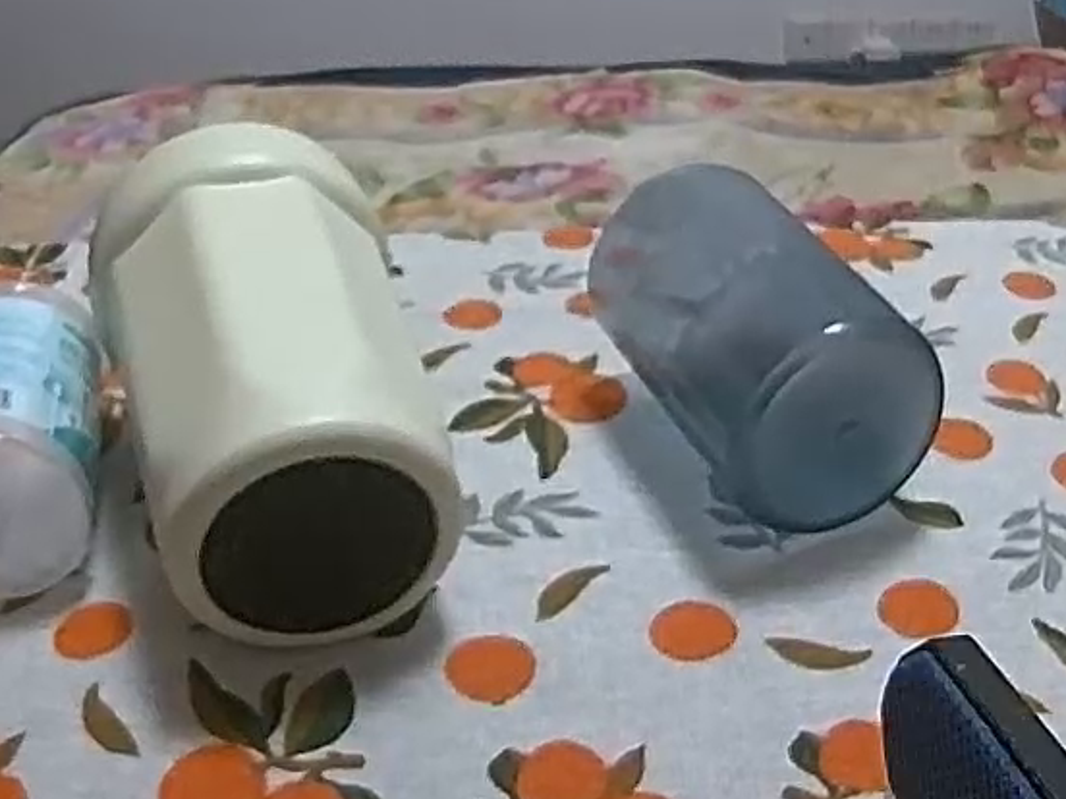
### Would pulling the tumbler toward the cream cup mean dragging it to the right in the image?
No.

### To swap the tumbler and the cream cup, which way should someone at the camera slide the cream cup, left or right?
Right.

